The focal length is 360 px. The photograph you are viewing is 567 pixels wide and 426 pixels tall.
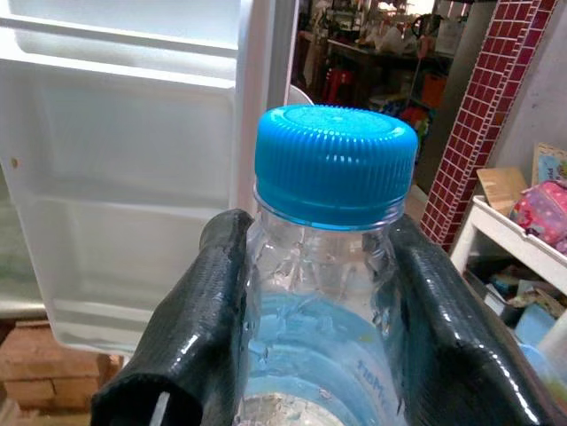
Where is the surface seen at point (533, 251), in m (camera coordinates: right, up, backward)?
(0.750, -0.126, -1.064)

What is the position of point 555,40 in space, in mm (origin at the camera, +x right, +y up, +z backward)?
(870, 538, -1143)

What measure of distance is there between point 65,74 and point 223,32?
0.709 ft

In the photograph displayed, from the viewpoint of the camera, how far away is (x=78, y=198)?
57.2cm

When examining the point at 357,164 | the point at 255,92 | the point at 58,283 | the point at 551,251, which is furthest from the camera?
the point at 551,251

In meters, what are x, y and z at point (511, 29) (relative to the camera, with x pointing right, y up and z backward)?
(0.731, 0.572, -1.139)

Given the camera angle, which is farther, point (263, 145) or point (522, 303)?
point (522, 303)

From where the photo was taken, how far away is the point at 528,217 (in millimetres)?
1126

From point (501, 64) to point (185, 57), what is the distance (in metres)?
1.147

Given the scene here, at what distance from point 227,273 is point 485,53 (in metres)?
1.479

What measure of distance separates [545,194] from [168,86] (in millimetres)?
1164

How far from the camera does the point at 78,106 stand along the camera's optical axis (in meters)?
0.523

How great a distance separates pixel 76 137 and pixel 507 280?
1.472 meters

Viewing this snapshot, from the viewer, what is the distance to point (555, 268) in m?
1.006

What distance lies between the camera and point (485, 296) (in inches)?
52.25

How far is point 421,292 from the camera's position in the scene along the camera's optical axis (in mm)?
65

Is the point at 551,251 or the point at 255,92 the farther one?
the point at 551,251

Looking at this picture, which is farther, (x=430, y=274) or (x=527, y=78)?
(x=527, y=78)

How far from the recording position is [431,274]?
0.219 feet

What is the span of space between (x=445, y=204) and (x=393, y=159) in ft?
4.891

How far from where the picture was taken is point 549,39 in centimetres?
113.7

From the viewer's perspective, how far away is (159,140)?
55.0 centimetres

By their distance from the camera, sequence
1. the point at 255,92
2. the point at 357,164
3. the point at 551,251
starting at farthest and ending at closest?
1. the point at 551,251
2. the point at 255,92
3. the point at 357,164
